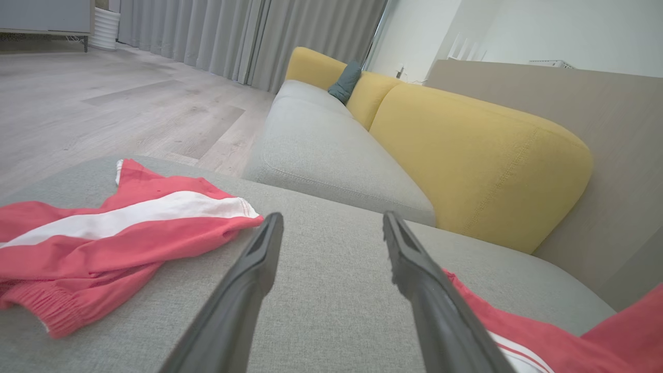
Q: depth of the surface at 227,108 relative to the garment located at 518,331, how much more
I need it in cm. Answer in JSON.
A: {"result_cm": 182.1}
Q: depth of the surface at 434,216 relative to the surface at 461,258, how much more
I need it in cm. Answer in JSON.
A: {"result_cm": 35.0}
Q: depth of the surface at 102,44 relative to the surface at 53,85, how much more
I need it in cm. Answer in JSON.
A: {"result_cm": 104.1}
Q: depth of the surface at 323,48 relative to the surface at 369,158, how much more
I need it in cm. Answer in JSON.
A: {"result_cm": 247.7}
